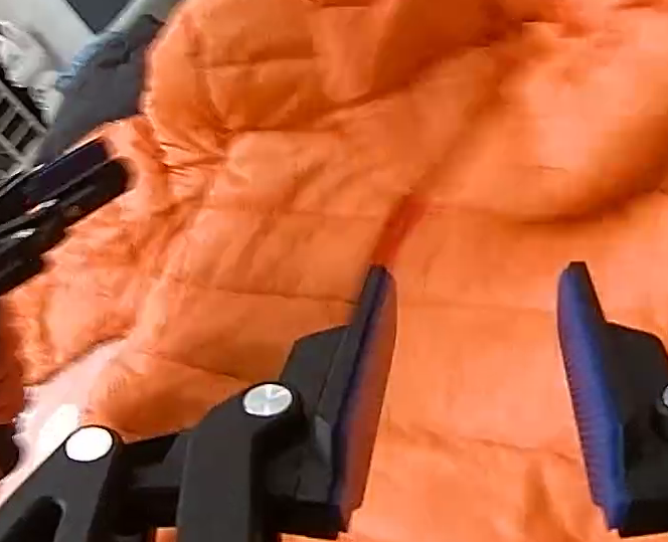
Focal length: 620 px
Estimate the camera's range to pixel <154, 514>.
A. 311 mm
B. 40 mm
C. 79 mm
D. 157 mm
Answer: C
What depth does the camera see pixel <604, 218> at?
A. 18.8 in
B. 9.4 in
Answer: B
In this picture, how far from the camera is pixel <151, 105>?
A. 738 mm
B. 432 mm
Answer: B
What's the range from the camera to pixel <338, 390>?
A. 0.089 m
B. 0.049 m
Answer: A
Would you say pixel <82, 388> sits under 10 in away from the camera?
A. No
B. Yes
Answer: A
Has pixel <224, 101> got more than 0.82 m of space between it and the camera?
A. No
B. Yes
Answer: A
